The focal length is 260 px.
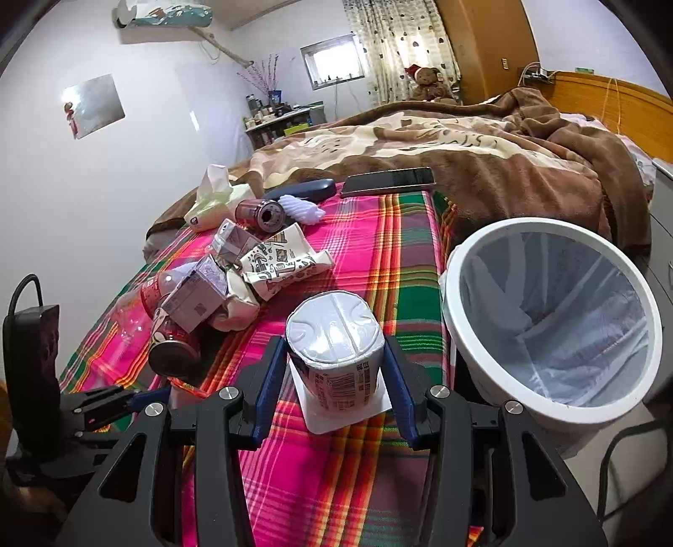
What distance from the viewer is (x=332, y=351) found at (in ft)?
0.352

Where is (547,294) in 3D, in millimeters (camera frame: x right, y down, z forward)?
(287, 20, 252)

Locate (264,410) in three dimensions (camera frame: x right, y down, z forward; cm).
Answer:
(-2.1, 4.3, 7.5)

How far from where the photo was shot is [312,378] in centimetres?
11.1

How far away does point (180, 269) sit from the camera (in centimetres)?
29.9

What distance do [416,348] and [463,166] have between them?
21.01 inches

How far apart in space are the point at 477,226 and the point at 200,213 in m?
0.588

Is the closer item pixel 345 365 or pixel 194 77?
pixel 345 365

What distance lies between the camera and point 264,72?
2029 millimetres

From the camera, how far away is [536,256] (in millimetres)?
238

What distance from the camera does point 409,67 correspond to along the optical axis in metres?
1.749

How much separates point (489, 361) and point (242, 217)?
0.378m

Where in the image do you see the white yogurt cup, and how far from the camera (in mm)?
(336, 344), 110 mm

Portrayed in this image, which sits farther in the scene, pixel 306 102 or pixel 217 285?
pixel 306 102

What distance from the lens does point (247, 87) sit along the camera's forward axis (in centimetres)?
210.8

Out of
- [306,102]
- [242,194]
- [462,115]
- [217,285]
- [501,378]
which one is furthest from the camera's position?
[306,102]

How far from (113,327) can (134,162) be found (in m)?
1.417

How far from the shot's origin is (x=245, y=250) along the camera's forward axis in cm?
25.3
